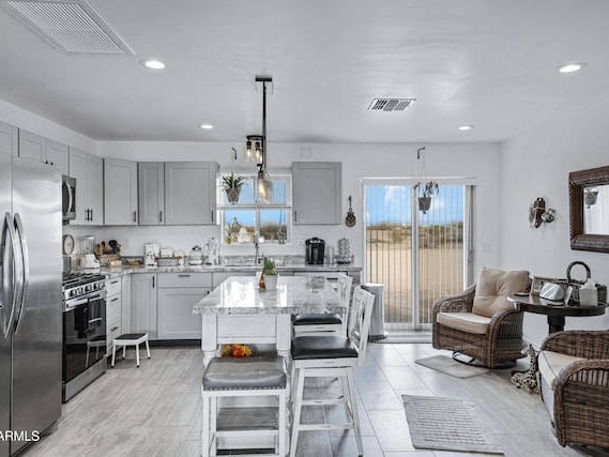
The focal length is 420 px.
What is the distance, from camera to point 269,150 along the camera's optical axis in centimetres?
578

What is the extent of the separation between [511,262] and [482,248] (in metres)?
0.42

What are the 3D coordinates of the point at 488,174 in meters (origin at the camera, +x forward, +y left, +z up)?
(5.86, -2.54, 0.74)

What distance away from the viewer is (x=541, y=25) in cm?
241

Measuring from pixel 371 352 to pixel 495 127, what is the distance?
9.75 feet

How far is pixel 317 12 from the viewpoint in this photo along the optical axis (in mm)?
2260

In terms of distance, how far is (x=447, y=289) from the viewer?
5.95 m

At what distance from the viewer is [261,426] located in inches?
104

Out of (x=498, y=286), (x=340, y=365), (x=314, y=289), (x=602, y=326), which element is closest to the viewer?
(x=340, y=365)

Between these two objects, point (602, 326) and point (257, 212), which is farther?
point (257, 212)

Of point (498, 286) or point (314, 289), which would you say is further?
point (498, 286)

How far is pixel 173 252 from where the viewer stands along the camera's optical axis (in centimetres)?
567

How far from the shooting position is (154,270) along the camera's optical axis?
509 centimetres

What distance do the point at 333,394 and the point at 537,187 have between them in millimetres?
3341

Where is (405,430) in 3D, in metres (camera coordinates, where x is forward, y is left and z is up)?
(3.01, -0.71, -1.44)

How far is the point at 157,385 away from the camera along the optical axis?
3873mm

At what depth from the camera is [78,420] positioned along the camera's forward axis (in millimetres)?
3195

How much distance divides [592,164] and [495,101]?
1.12m

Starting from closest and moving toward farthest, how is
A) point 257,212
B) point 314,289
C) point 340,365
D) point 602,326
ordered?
point 340,365 → point 314,289 → point 602,326 → point 257,212

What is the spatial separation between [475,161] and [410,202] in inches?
41.5

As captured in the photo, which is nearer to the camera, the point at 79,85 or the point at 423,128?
the point at 79,85

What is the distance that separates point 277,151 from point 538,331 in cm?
389

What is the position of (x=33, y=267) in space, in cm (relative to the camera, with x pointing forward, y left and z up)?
(271, 172, -25)
